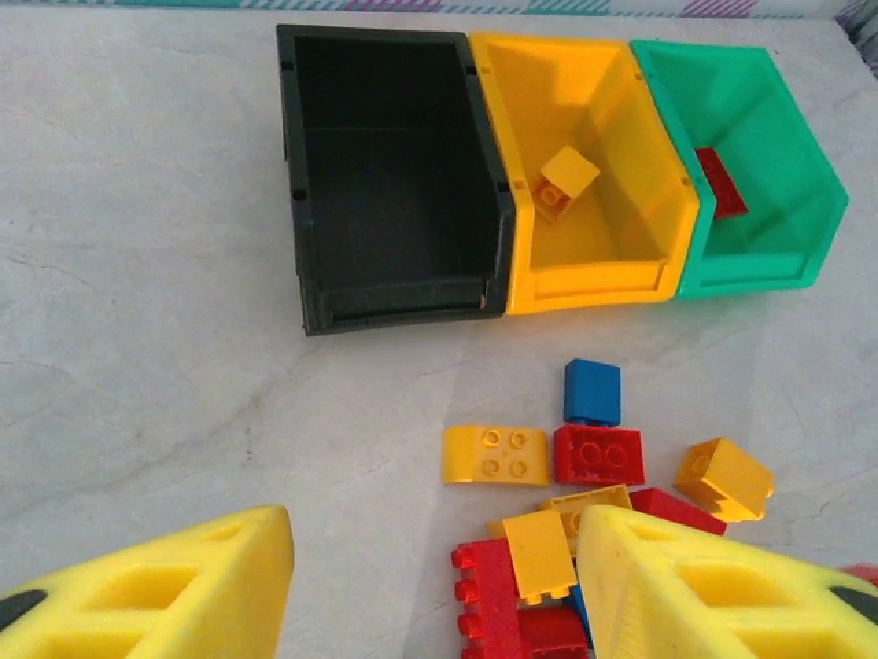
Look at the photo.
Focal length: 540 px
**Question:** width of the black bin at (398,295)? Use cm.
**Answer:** roughly 11.8 centimetres

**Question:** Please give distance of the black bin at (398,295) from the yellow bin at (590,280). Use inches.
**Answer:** Around 4.8 inches.

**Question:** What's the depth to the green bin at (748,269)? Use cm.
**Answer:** Maybe 36.9 centimetres.

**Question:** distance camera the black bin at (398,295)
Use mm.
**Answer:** The depth is 312 millimetres.

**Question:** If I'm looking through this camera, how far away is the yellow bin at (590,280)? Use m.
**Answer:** About 0.338 metres.

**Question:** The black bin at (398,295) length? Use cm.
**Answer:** I make the black bin at (398,295) about 18.4 centimetres.

